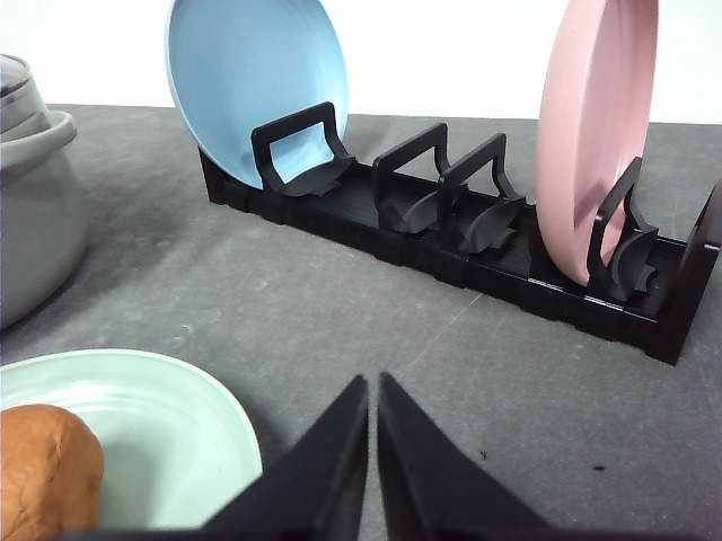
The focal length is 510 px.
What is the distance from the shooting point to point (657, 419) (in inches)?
10.41

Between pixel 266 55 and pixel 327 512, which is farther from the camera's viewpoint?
pixel 266 55

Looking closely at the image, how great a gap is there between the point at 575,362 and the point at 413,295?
0.369ft

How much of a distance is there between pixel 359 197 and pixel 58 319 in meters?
0.261

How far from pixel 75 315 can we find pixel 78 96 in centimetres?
59.3

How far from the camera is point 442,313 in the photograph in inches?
13.36

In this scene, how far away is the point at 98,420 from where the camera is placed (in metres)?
0.262

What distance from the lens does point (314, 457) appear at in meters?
0.085

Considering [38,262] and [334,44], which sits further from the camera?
[334,44]

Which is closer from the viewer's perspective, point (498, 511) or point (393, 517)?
point (498, 511)

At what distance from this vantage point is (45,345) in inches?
12.61

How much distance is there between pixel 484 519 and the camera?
69 millimetres

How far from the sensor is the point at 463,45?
2.144 feet

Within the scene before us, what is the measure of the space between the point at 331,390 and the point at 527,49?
21.31 inches

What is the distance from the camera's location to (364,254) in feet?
1.330

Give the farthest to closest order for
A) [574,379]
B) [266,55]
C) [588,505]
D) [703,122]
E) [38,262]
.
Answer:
[703,122] > [266,55] > [38,262] > [574,379] > [588,505]

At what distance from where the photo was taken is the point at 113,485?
0.233 m

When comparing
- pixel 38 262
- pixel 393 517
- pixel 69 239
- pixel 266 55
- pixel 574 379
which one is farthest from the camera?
pixel 266 55

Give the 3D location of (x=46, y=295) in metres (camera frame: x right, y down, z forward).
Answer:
(-0.213, 0.018, 0.338)

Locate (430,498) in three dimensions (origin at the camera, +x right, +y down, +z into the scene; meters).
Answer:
(0.009, 0.033, 0.073)

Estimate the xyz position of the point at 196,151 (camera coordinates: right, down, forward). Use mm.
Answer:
(-206, -139, 606)

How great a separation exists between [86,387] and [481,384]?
8.37 inches

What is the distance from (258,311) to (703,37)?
23.81 inches
